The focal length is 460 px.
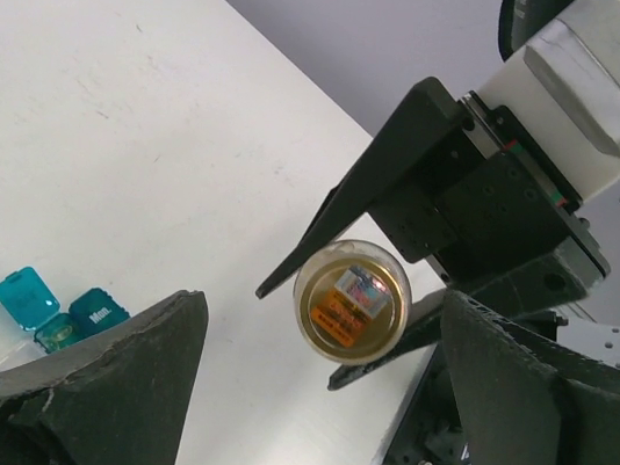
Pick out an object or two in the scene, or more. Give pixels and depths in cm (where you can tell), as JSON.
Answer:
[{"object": "clear pill bottle", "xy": [352, 298]}, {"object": "table", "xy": [124, 101], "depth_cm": 47.9}]

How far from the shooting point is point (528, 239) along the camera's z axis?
0.178 m

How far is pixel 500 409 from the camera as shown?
0.311ft

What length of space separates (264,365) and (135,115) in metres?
0.287

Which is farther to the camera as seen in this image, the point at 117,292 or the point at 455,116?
the point at 117,292

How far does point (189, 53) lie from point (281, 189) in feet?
0.688

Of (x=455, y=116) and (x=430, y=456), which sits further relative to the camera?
(x=430, y=456)

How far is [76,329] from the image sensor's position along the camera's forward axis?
33.0 centimetres

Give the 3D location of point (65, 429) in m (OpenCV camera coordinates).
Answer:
(-0.039, 0.031, 0.071)

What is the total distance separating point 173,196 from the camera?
0.447 metres

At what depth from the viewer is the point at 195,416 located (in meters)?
0.353

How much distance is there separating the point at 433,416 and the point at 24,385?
1.434 ft

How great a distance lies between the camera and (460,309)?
12.6cm

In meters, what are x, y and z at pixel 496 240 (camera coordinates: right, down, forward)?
(0.079, 0.003, 0.191)

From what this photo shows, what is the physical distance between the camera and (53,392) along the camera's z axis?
69 mm

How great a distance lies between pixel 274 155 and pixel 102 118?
0.185 m

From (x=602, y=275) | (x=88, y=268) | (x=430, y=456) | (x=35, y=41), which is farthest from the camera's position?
(x=35, y=41)

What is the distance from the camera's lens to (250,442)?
0.361 meters
